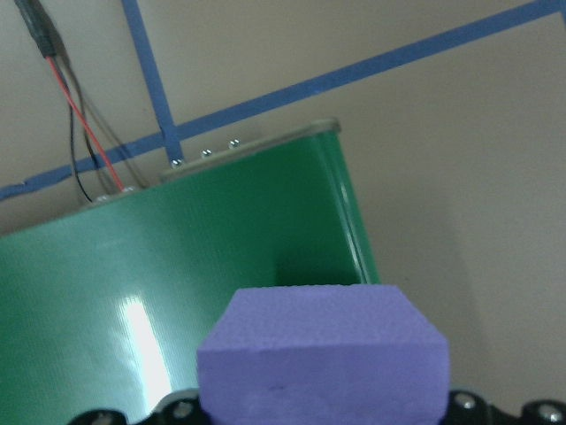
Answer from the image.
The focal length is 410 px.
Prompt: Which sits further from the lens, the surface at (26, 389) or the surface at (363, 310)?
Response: the surface at (26, 389)

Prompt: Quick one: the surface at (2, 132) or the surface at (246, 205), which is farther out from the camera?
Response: the surface at (2, 132)

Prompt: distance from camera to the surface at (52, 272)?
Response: 0.196 meters

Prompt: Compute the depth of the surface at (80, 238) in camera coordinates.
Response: 0.193 meters

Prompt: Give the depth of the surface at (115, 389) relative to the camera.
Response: 0.193 meters

